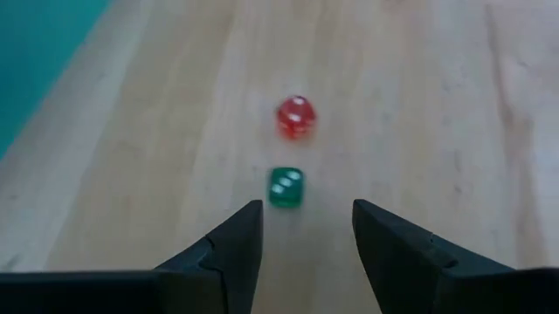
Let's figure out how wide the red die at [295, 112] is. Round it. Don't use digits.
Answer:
two centimetres
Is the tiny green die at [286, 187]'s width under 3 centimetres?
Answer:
yes
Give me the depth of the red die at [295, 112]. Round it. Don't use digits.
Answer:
twelve centimetres
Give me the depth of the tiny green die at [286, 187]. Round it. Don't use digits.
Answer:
eleven centimetres
